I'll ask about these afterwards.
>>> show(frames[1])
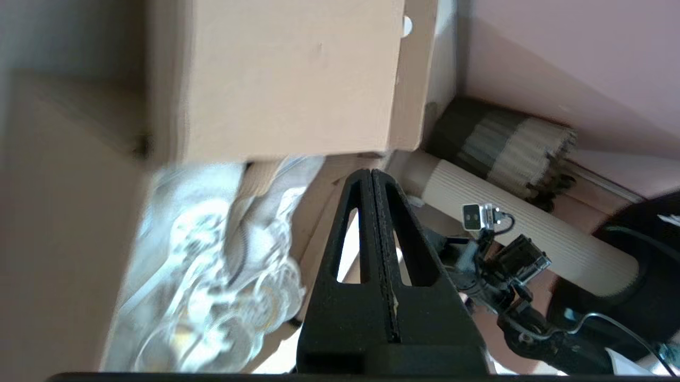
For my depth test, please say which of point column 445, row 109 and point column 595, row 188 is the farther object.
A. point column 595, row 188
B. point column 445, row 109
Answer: B
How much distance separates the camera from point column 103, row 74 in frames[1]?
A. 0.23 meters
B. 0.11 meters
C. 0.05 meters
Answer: A
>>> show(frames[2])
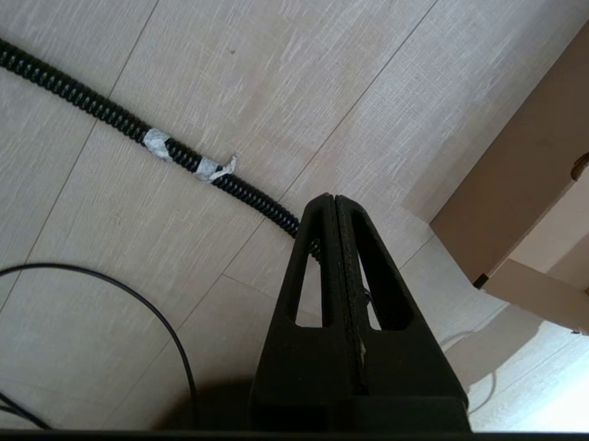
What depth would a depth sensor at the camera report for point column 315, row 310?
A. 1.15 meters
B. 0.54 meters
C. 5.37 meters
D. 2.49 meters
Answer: B
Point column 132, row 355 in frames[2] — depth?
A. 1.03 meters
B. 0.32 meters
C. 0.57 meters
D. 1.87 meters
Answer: C
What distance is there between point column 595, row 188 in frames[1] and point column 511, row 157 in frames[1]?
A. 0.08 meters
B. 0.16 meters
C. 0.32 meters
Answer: C
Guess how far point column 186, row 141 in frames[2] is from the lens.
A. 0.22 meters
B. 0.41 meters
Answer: B
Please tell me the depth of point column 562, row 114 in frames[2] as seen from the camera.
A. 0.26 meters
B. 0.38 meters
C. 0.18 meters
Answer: B
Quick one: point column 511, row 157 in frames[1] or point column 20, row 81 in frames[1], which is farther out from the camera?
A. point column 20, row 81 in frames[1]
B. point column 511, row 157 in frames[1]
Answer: B
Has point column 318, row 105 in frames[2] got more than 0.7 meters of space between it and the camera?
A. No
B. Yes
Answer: A
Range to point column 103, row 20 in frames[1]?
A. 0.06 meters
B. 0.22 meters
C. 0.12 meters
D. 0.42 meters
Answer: B
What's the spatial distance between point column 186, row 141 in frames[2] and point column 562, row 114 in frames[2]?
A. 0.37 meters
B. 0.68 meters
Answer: A
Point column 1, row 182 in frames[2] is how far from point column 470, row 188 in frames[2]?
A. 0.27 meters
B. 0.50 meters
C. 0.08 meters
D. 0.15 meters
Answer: B
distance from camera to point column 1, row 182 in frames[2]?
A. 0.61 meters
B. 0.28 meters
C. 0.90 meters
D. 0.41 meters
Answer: D
